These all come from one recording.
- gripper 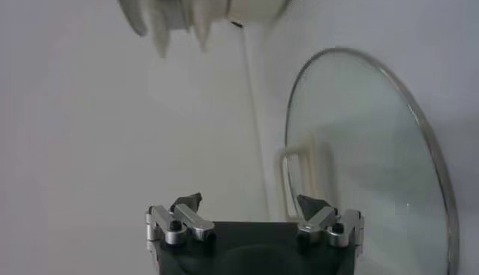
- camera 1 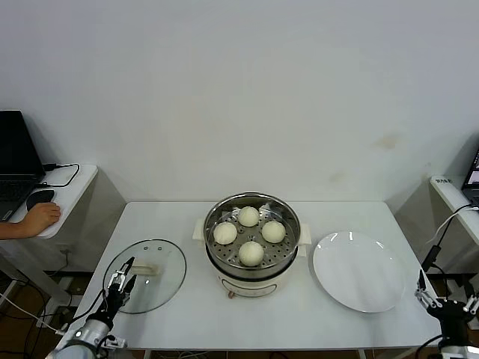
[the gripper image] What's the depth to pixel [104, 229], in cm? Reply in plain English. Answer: Somewhere near 60 cm.
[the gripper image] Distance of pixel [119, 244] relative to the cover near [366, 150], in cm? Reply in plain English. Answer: I'd say 61 cm.
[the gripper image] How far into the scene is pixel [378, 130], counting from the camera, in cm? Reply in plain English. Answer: It's roughly 21 cm from the lens.
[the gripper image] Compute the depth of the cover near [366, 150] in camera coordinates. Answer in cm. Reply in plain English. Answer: 24 cm.
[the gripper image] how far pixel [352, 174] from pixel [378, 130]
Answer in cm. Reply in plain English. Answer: roughly 6 cm
